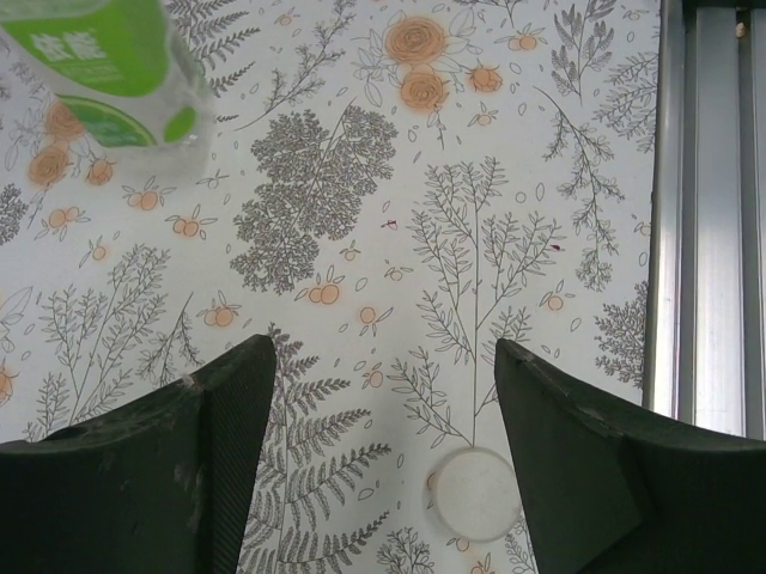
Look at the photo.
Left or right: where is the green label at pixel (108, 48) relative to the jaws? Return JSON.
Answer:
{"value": "left"}
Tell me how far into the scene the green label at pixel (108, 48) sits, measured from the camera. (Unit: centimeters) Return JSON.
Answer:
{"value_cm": 19.2}
